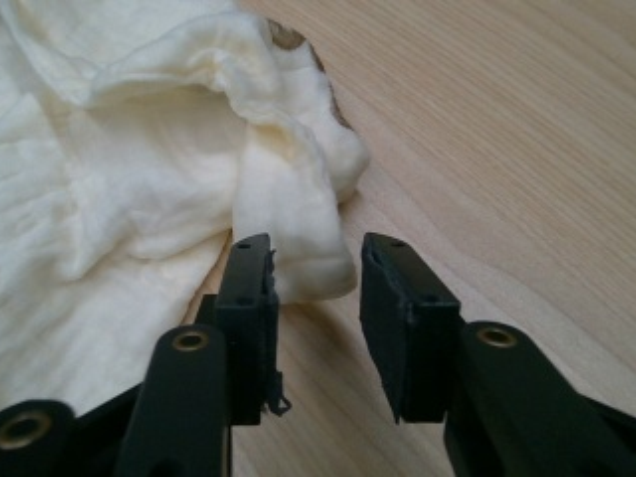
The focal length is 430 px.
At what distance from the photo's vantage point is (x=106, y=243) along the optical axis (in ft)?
0.38

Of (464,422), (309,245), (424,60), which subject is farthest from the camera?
(424,60)

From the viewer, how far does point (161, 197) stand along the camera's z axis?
122 millimetres

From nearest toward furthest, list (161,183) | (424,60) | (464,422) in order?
(464,422)
(161,183)
(424,60)

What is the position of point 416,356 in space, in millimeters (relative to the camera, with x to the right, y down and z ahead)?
(16, 20, 74)

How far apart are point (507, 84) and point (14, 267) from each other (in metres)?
0.17

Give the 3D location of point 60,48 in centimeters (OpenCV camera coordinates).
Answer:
(-10.3, -7.6, 16.3)

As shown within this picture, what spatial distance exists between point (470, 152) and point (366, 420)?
0.10 meters

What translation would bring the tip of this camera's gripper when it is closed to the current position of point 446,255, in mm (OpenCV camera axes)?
(40, -3, 24)

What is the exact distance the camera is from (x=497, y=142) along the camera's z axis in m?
0.15

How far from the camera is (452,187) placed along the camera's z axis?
147mm

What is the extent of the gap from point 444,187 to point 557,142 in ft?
0.14

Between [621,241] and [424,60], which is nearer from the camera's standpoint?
[621,241]

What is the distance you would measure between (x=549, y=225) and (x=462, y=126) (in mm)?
45

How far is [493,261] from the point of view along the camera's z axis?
0.14m

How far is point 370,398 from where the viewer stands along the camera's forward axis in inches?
4.64

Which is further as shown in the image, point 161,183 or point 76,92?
point 76,92

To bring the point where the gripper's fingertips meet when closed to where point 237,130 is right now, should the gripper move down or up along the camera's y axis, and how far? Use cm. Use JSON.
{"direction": "up", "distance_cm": 4.3}

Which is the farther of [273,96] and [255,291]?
[273,96]

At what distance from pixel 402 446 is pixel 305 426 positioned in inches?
1.00

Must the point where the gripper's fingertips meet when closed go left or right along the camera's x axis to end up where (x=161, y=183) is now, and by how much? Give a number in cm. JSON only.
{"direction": "left", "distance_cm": 4.5}

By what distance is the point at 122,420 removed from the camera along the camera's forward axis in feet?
0.20

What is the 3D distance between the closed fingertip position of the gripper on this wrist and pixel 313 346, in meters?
0.03

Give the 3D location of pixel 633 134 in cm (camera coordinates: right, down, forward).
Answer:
(10.7, -3.6, 15.7)

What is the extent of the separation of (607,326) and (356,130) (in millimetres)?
96

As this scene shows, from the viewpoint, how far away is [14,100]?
0.504 ft

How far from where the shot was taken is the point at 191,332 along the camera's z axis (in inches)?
2.72
